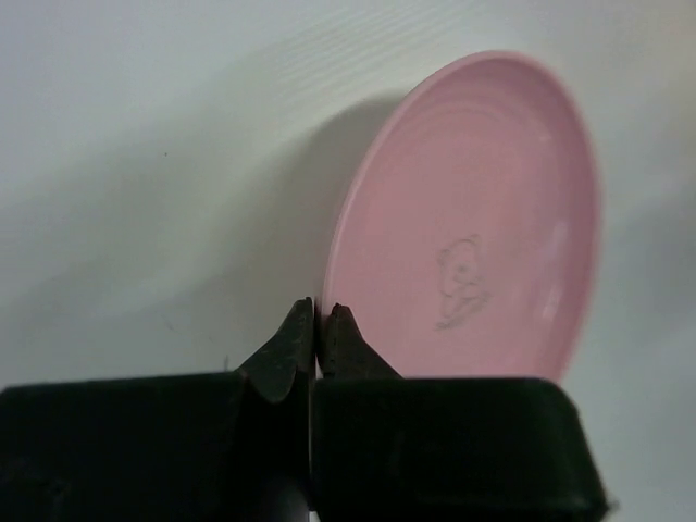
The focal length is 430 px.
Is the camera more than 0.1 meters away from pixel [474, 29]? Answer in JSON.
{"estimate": true}
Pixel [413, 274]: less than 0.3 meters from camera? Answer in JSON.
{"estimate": true}
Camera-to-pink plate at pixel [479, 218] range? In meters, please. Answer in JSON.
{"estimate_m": 0.208}
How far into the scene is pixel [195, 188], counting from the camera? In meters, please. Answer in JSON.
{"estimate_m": 0.220}
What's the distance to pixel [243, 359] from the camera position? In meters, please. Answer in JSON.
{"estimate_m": 0.243}
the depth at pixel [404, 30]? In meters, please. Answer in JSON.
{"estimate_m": 0.224}
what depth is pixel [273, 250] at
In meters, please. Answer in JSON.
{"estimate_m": 0.233}
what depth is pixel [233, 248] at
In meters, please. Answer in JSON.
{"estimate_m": 0.229}
